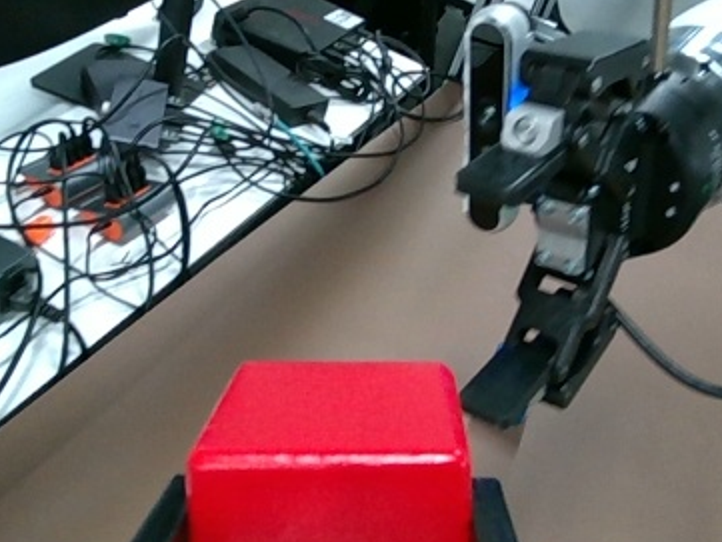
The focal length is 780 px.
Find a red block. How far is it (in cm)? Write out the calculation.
Location: (329, 467)
Edges: (191, 529), (471, 529)
Apparent size = 471 - 191 = 280 px
Physical size ≈ 4.8 cm
Depth = focal length * physical size / apparent size = 780 * 4.8 / 280 = 13.4 cm
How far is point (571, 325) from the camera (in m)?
0.444
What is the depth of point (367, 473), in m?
0.129
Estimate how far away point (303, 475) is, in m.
0.129
